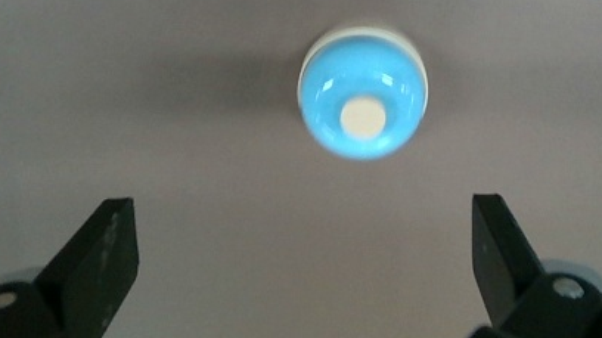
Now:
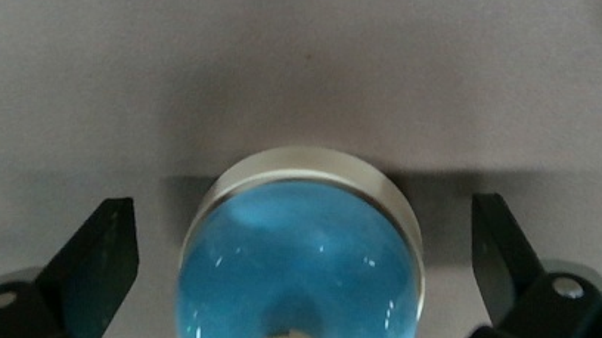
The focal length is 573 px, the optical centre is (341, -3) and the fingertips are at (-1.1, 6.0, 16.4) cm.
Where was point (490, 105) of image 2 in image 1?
[461, 2]
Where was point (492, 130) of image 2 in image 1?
[463, 15]
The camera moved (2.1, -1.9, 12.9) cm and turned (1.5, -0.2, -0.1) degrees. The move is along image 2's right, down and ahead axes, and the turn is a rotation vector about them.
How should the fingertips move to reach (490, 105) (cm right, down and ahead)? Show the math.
Same point in image 1: (461, 2)
Lens distortion: small
Corrected for the turn = (461, 2) rotated by (-1.5, 0.2, 0.1) degrees = (463, 17)
Parallax in y = 17 - 105 = -88 px
Pixels from centre = 17 - (-3) = 20 px
Depth = (focal length * move down - pixels from centre * move ahead) / parallax = (573 * (-1.9) - 20 * 12.9) / (-88) = (-1088.7 - 258) / (-88) = -1346.7 / (-88) = 15.3 cm
Right of the camera = (x - centre x) * depth / focal length = (490 - 341) * 15.3 / 573 = 4.0 cm
Down from the camera = (y - centre y) * depth / focal length = (105 - (-3)) * 15.3 / 573 = 2.9 cm
Offset = (right, down, depth) - fingertips = (4.0, 2.9, 15.3) - (-1.1, 6.0, 16.4) = (5.1, -3.1, -1.1) cm
Would the fingertips close on that exact spot? no
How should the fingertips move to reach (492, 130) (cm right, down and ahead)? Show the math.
Same point in image 1: (463, 15)
Lens distortion: small
Corrected for the turn = (463, 15) rotated by (-1.5, 0.2, 0.1) degrees = (465, 30)
Parallax in y = 30 - 130 = -100 px
Pixels from centre = 30 - (-3) = 33 px
Depth = (focal length * move down - pixels from centre * move ahead) / parallax = (573 * (-1.9) - 33 * 12.9) / (-100) = (-1088.7 - 425.7) / (-100) = -1514.4 / (-100) = 15.1 cm
Right of the camera = (x - centre x) * depth / focal length = (492 - 341) * 15.1 / 573 = 4.0 cm
Down from the camera = (y - centre y) * depth / focal length = (130 - (-3)) * 15.1 / 573 = 3.5 cm
Offset = (right, down, depth) - fingertips = (4.0, 3.5, 15.1) - (-1.1, 6.0, 16.4) = (5.1, -2.5, -1.3) cm
Would the fingertips close on that exact spot? no
